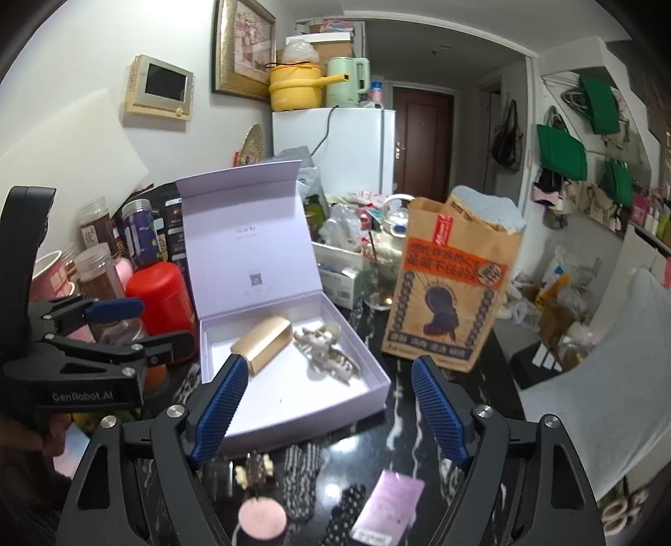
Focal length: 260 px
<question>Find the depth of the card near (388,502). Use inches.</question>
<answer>7.7 in</answer>
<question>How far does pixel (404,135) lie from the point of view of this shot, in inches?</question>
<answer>125.4 in</answer>
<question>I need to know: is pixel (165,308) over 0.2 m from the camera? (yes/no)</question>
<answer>Yes</answer>
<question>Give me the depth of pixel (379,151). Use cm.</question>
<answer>93.0 cm</answer>
